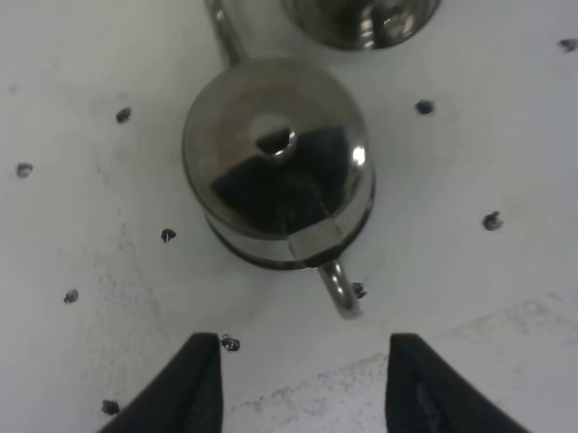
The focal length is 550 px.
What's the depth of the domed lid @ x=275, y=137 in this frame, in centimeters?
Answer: Somewhere near 21.1 centimeters.
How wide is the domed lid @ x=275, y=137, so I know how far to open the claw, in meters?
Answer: Around 0.074 meters, I'd say.
